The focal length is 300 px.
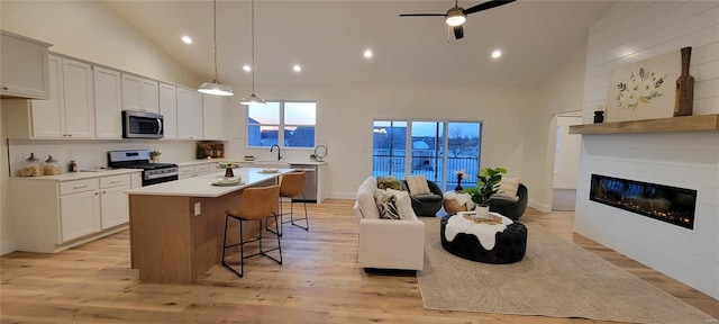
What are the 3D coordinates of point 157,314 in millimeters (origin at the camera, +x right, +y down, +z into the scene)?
(-1587, 1198, 2373)

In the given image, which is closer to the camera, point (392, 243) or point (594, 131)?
point (392, 243)

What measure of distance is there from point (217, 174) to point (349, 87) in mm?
3823

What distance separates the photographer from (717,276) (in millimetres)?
2775

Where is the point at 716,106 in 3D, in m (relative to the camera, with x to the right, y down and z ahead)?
(3.37, -0.53, 2.85)

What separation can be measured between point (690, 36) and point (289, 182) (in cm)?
482

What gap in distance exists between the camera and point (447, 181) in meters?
7.04

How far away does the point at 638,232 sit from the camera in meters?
3.64

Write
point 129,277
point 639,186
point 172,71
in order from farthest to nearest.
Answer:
1. point 172,71
2. point 639,186
3. point 129,277

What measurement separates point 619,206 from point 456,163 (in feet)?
10.8

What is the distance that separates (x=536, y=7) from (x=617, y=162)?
241cm

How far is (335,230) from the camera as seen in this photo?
15.2ft

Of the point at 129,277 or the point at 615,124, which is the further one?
the point at 615,124

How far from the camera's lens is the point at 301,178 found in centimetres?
436

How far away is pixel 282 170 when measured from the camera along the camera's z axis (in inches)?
183

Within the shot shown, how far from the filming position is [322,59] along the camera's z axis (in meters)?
5.85

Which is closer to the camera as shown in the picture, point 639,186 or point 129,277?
point 129,277

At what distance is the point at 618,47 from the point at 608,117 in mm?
948

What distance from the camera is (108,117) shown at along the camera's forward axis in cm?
436

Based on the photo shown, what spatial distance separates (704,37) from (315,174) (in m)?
5.77

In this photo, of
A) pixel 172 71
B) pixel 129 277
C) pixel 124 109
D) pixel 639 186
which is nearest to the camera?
pixel 129 277

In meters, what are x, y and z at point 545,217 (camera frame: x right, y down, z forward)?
(3.50, 1.05, 5.68)

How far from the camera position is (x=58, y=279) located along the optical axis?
290 centimetres
